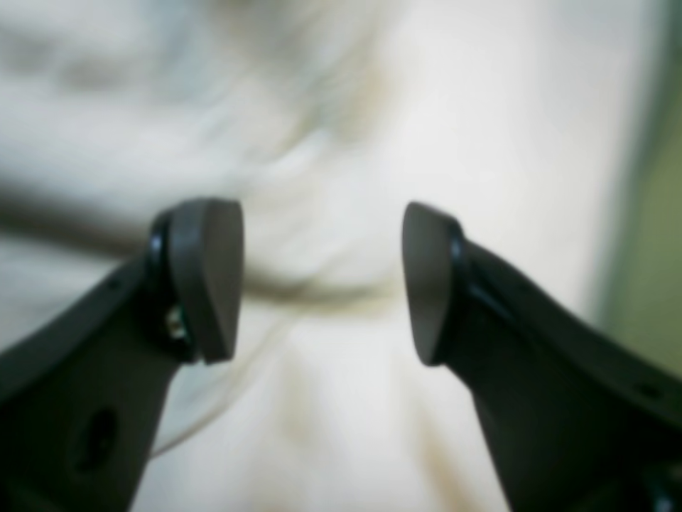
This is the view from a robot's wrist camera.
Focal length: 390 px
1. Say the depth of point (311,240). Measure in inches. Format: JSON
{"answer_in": 8.2}
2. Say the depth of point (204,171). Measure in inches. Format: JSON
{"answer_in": 7.3}
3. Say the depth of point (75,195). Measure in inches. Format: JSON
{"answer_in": 6.5}
